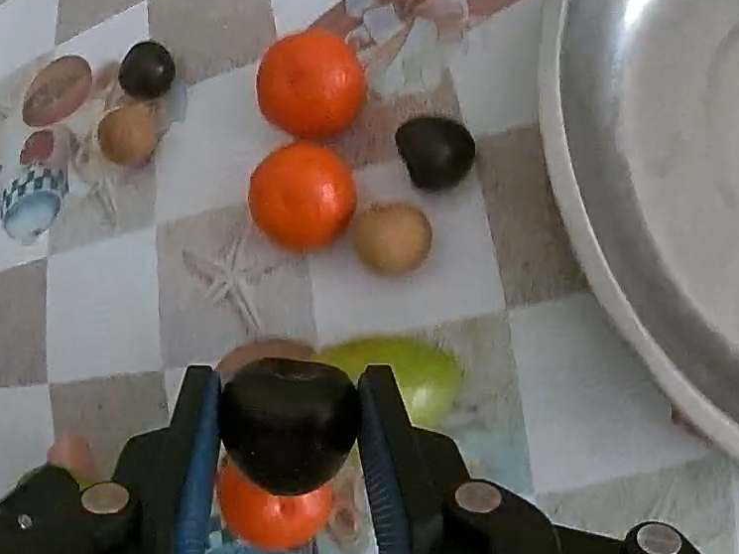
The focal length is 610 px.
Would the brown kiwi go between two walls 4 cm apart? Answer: yes
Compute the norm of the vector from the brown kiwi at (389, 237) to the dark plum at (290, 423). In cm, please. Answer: 9
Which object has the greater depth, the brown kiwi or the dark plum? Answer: brown kiwi
